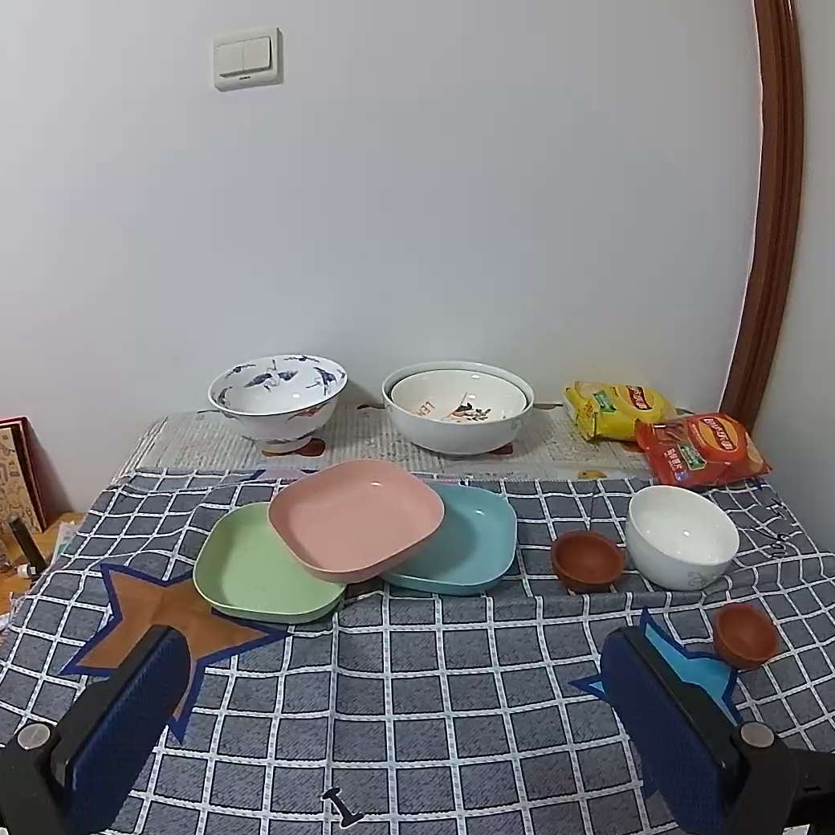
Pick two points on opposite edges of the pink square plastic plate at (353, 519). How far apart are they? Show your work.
Real size ≈ 13.7 cm
Edge pixels: (291, 551), (424, 484)
Size in pixels = √((424 − 291)² + (551 − 484)²) = 149 px
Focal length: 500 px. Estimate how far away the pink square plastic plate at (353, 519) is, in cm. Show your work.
Depth = focal length × real size / size in pixels = 500 × 13.7 / 149 = 46.0 cm
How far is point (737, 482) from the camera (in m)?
0.569
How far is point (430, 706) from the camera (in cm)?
33.9
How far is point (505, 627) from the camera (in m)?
0.392
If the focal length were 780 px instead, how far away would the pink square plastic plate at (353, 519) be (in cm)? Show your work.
Depth = focal length × real size / size in pixels = 780 × 13.7 / 149 = 71.7 cm
